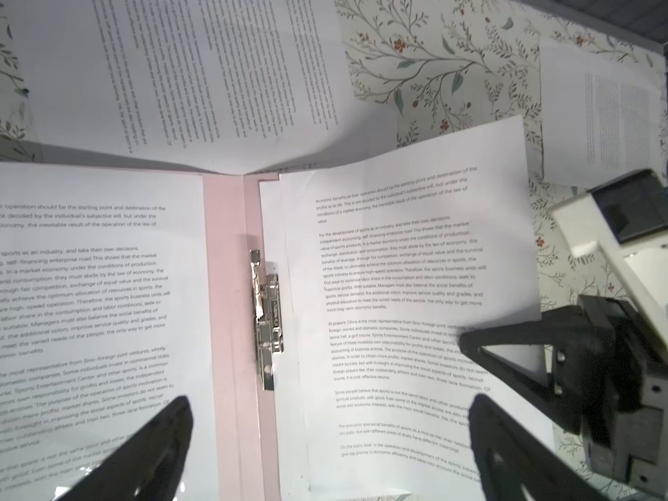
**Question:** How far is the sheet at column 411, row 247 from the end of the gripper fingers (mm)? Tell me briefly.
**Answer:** Around 184 mm to the sheet at column 411, row 247.

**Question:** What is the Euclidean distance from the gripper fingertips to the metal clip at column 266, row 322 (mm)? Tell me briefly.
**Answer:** Close to 198 mm.

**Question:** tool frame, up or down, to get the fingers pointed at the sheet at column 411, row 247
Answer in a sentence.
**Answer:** For pointing at the sheet at column 411, row 247, the required vertical shift in the gripper's own frame is down.

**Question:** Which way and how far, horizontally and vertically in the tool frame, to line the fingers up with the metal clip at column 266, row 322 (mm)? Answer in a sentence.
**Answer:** In gripper coordinates, pointing the fingers straight at the metal clip at column 266, row 322 calls for a shift of 60 mm to the left and 98 mm down.

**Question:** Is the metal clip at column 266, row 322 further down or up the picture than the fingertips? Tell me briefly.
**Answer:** In the picture, the metal clip at column 266, row 322 appears further up.

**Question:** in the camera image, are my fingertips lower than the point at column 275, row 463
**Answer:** No.

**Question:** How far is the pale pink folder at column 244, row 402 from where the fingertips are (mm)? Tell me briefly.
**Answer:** About 217 mm straight-line.

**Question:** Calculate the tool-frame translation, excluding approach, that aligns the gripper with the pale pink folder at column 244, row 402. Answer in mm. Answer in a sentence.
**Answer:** It's 81 mm to the left and 159 mm down in the gripper's frame.

